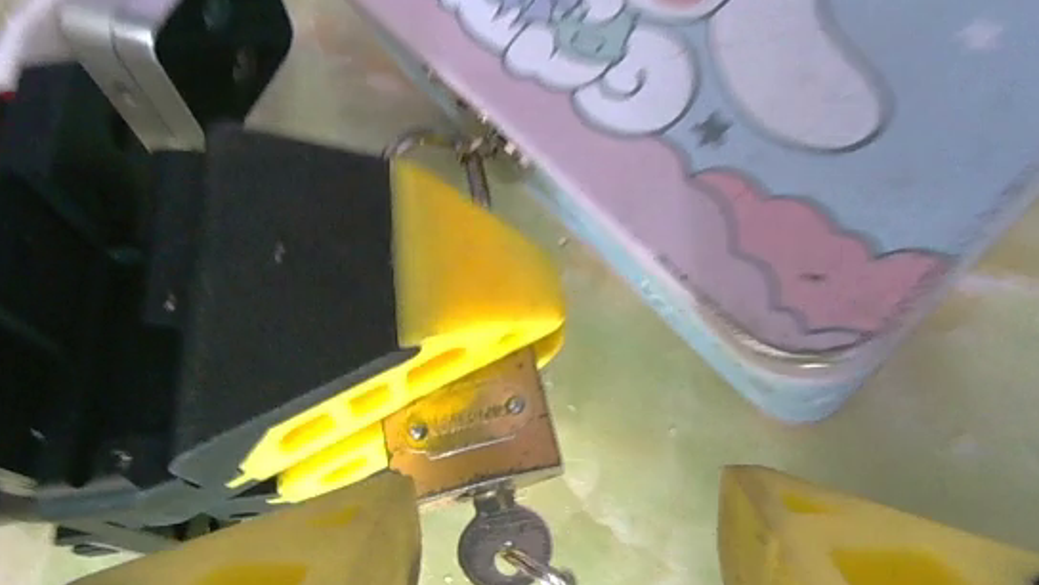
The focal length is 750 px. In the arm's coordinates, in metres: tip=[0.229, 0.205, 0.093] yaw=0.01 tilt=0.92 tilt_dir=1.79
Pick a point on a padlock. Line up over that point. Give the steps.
Padlock: pixel (474, 425)
Where the gripper would land: (670, 538)
Offset right in the image: about -0.025 m
Offset up in the image: about 0.017 m
Image right, in the arm's axes = (cos(yaw), sin(yaw)) = (cos(0.01), sin(0.01)) = (1.000, 0.010)
Image up, in the arm's axes = (-sin(yaw), cos(yaw)) = (-0.010, 1.000)
Move = offset right * image right + offset up * image up = -0.025 * (1.000, 0.010) + 0.017 * (-0.010, 1.000) = (-0.025, 0.017) m
Target = tip + move = (0.229, 0.205) + (-0.025, 0.017) = (0.204, 0.222) m
Distance to move = sqrt((-0.025)^2 + 0.017^2) = 0.030 m
Already lined up (within 0.02 m)? 0.030 >= 0.02, so no
